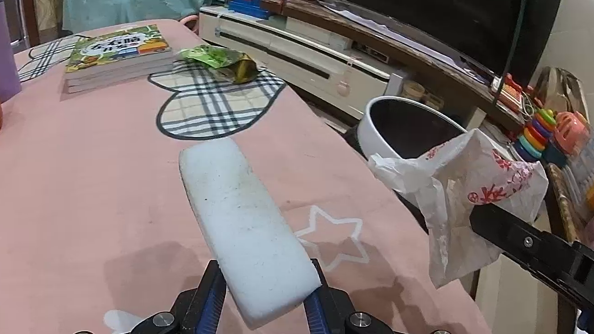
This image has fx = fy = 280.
1. The green snack wrapper located at (232,65) is the goal; which way does the long white foam block located at (270,274) move relative to the camera: farther or closer?
A: farther B: closer
A
2. In screen terms, is the green snack wrapper located at (232,65) up or down from the long white foam block located at (270,274)?
A: down B: up
B
3. Fingers open to 4 cm. Is the long white foam block located at (270,274) too wide for them?
A: No B: Yes
A
